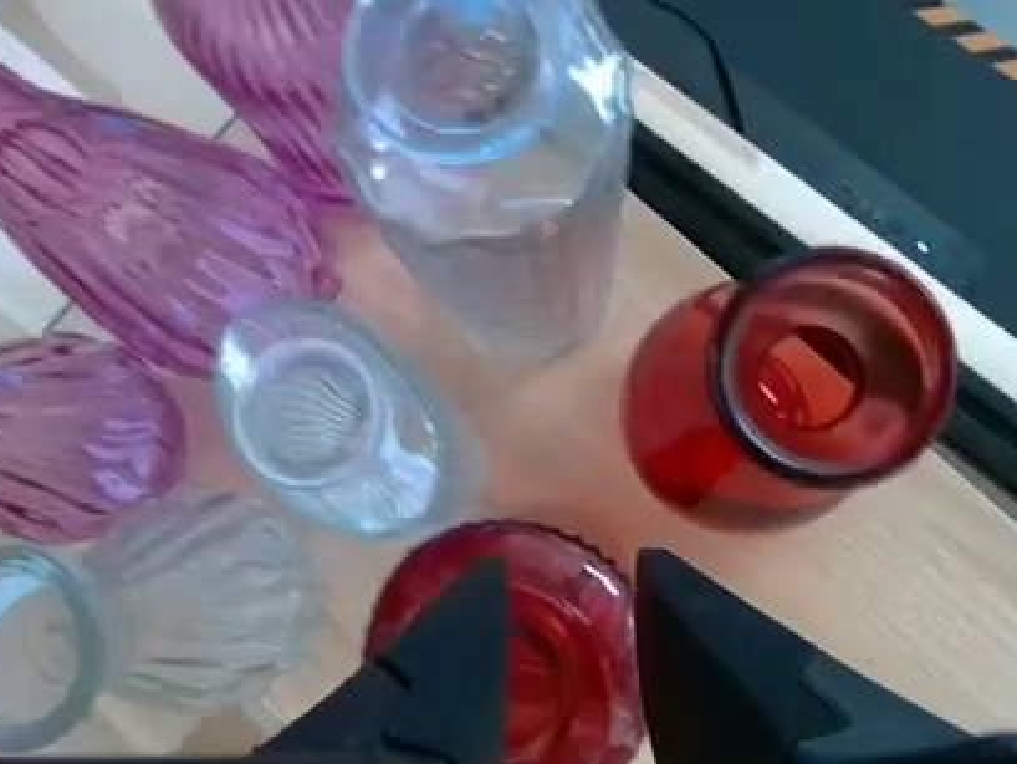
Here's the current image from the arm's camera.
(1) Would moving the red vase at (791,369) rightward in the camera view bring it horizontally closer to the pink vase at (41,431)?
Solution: No.
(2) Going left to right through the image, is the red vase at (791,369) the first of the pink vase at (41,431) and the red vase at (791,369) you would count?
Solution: No.
